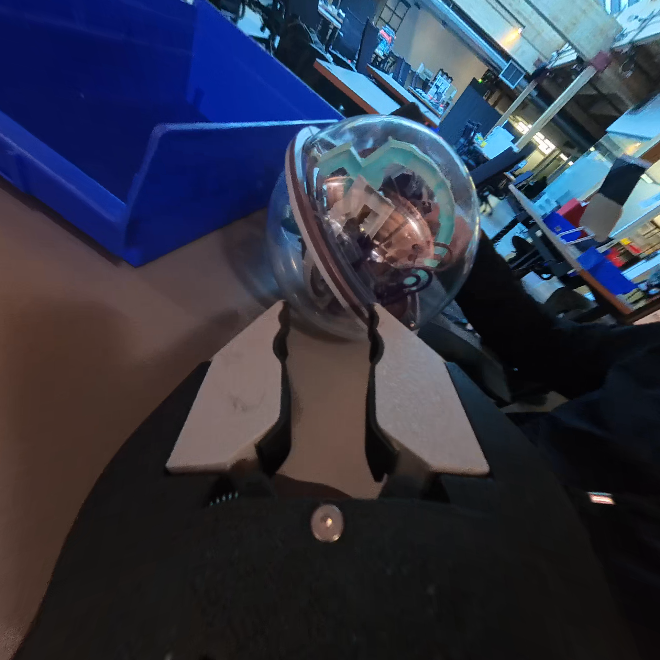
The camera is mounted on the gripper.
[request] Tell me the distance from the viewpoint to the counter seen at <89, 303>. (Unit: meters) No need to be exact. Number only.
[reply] 0.16
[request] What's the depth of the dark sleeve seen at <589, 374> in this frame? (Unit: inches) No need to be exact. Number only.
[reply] 15
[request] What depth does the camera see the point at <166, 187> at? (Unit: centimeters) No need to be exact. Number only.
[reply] 15
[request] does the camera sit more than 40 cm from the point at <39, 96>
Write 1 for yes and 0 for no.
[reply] 0
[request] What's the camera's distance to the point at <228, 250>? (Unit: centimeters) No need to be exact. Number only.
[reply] 25
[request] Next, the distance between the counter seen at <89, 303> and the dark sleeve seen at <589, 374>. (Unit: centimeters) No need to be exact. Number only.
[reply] 54
